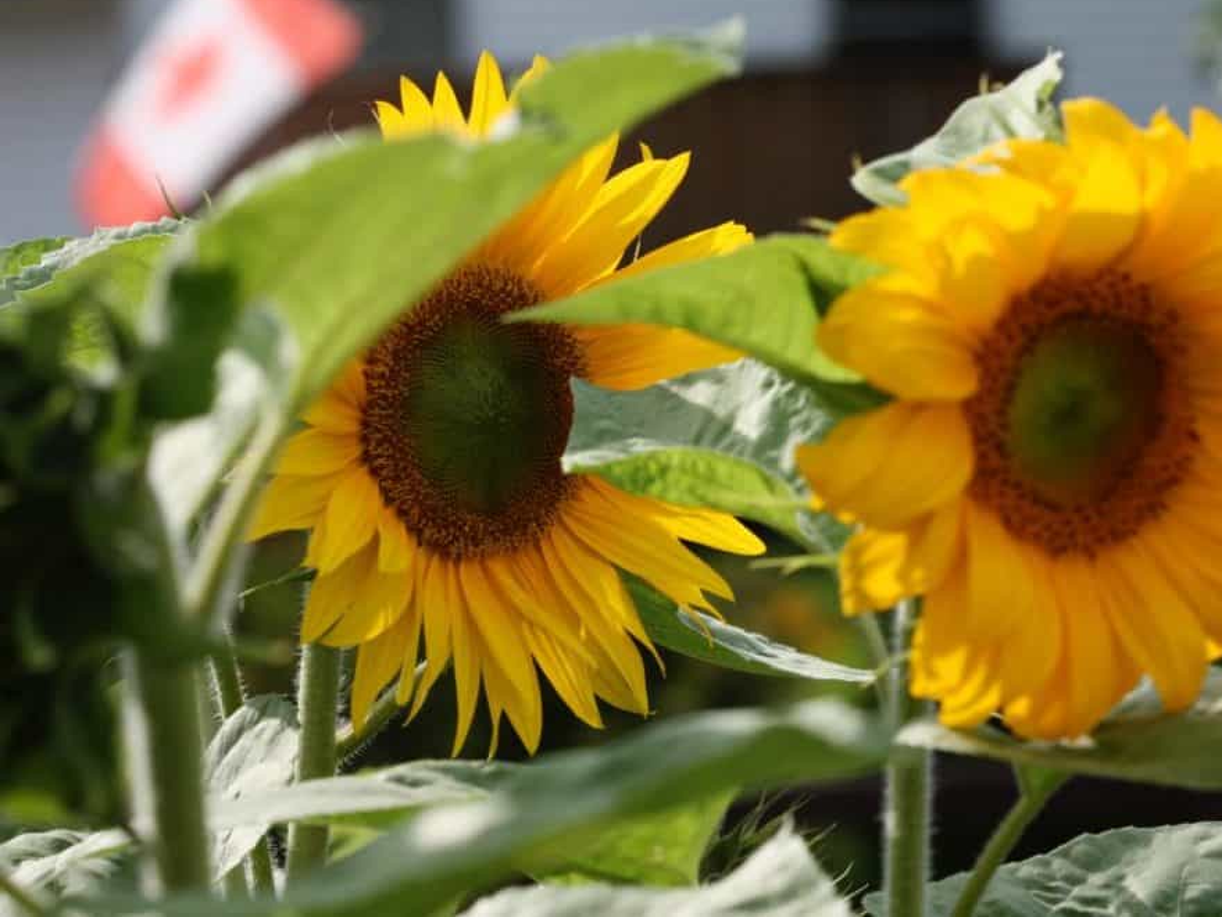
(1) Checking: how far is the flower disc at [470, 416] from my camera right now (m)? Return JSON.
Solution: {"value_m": 1.25}
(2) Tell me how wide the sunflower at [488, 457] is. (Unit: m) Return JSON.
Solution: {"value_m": 0.16}
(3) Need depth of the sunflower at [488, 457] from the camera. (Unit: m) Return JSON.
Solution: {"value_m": 1.26}
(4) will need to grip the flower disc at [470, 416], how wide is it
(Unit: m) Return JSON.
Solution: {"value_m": 0.07}
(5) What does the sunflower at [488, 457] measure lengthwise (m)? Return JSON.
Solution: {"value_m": 0.24}
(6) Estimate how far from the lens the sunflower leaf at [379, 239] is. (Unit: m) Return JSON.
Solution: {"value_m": 0.78}
